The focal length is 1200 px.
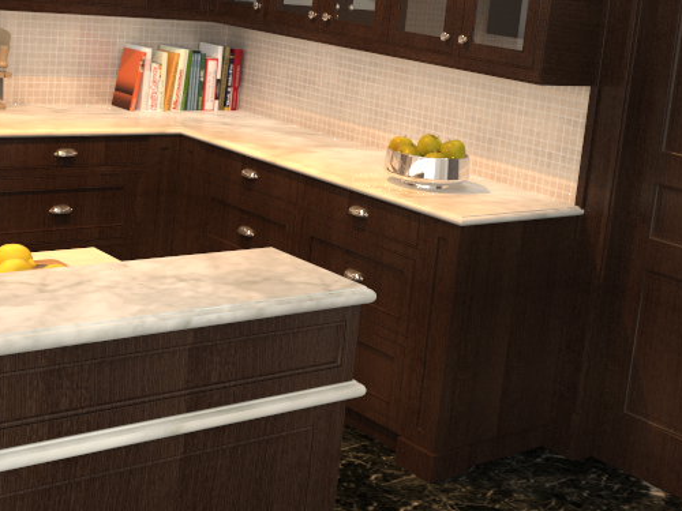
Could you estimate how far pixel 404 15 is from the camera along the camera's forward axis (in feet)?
14.6

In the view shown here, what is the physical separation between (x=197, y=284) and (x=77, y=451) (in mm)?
379

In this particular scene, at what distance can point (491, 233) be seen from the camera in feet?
13.1

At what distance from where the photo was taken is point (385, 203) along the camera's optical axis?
4.17 m

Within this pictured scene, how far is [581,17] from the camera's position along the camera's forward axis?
4.04 meters

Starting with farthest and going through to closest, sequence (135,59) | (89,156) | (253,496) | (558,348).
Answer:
(135,59) → (89,156) → (558,348) → (253,496)

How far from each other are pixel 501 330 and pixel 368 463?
642 millimetres

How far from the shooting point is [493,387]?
13.8 feet

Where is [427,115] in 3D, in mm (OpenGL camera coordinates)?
(350, 568, -4833)

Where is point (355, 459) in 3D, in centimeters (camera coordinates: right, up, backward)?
(5, -70, -421)

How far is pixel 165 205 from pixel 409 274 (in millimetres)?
1472

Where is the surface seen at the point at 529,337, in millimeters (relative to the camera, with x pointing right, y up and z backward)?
(666, -285, -4271)

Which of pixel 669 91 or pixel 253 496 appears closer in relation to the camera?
pixel 253 496

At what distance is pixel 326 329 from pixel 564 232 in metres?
2.19

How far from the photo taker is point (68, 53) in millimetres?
5355

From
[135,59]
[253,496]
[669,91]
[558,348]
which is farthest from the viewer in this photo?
[135,59]

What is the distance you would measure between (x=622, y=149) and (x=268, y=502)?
2328mm

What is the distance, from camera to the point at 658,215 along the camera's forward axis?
4141mm

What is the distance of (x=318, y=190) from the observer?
445 centimetres

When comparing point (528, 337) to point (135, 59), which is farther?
point (135, 59)

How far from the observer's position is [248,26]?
5.21m

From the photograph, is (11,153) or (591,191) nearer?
(591,191)

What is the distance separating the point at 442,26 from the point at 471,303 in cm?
103
